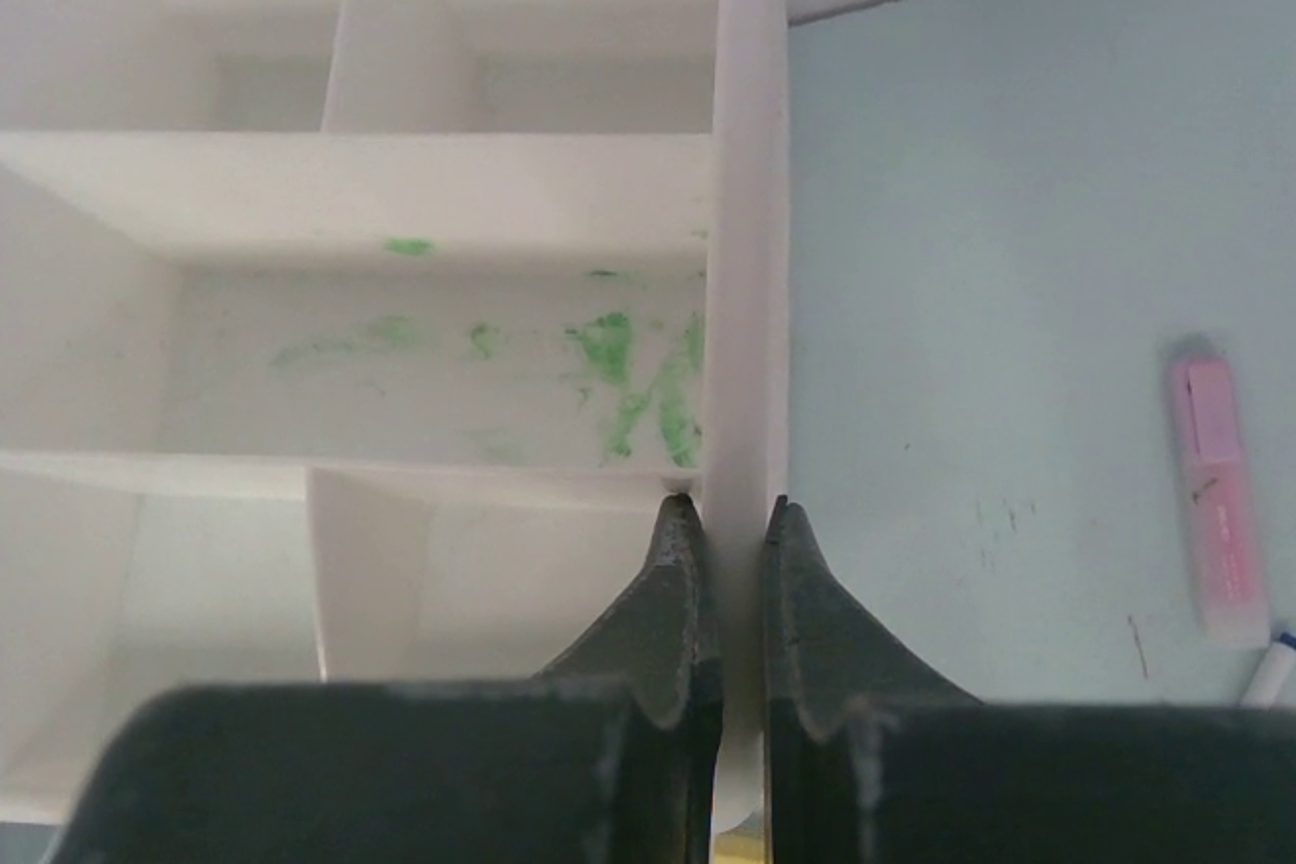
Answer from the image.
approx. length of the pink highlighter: 12.1 centimetres
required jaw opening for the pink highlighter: 2.5 centimetres
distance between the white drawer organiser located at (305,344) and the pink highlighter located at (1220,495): 32.9 centimetres
